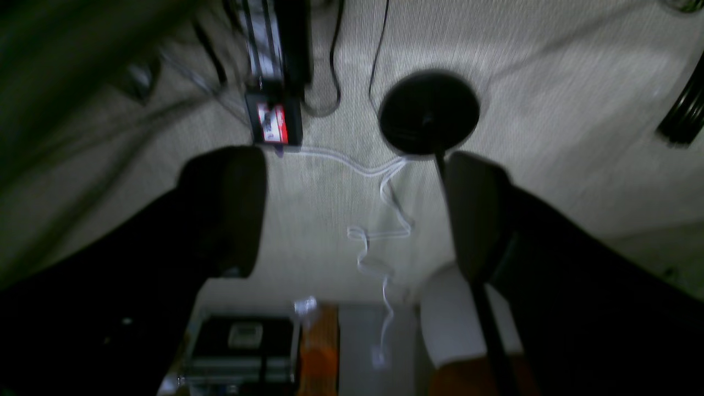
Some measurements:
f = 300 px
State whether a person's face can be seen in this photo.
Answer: No, there is no face in view.
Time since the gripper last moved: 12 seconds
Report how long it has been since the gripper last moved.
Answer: 12 seconds
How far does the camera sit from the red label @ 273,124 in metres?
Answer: 0.582 m
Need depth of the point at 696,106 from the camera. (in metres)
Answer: 0.636 m
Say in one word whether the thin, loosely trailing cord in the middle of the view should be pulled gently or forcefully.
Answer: Gently
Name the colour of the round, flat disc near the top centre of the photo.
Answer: The round disc is black.
